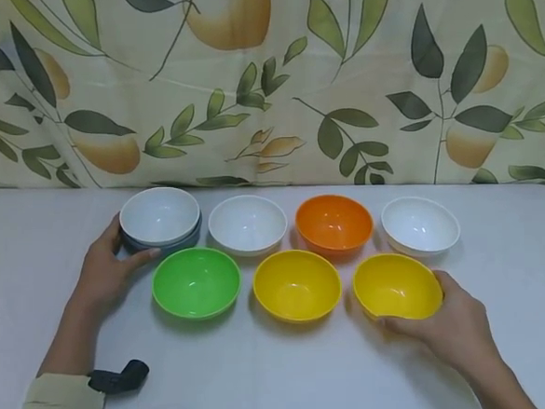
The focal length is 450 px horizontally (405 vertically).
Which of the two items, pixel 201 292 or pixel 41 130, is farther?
pixel 41 130

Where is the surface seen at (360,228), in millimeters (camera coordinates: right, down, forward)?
(135, 42, 690)

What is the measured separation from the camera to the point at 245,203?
679mm

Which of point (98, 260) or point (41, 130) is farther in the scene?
point (41, 130)

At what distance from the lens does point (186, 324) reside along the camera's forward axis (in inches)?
23.00

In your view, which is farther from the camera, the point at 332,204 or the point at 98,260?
the point at 332,204

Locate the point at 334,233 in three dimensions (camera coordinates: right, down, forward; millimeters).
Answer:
(95, 50, 691)

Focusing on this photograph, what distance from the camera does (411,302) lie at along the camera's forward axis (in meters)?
0.593

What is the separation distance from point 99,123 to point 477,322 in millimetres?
543

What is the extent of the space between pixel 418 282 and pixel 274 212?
234 millimetres

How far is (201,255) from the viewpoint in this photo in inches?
23.27

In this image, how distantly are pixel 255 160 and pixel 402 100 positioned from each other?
236 millimetres

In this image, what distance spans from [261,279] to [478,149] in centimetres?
43.3

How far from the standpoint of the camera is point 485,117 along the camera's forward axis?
26.53 inches

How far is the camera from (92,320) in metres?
0.540

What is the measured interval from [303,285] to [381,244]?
161 millimetres

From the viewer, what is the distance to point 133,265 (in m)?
0.590

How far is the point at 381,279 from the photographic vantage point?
0.605 metres

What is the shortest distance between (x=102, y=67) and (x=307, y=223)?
14.43 inches

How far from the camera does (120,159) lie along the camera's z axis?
26.13 inches

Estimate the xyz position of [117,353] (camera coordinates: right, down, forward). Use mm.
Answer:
(-191, 204, 550)
